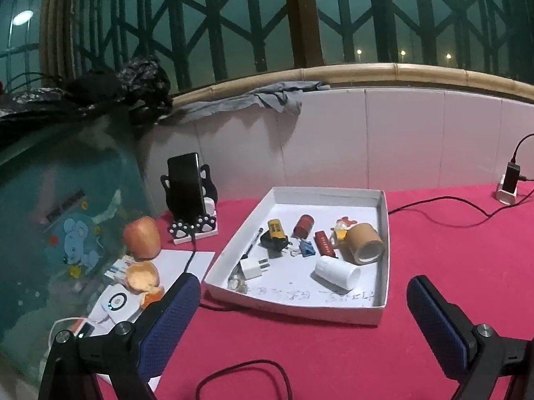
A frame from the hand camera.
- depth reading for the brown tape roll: 0.359 m
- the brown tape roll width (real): 0.050 m
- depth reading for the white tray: 0.354 m
